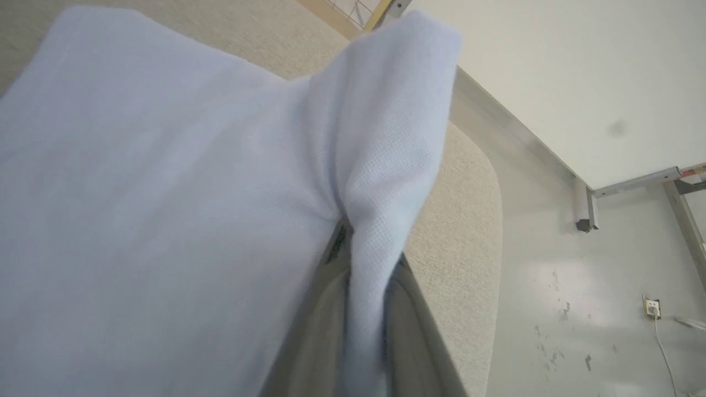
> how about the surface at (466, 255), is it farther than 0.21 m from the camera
yes
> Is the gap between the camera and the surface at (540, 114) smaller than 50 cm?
no
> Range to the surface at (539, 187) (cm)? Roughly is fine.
109 cm
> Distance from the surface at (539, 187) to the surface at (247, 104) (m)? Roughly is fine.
1.25 m
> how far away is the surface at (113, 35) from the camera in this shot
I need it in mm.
139 mm
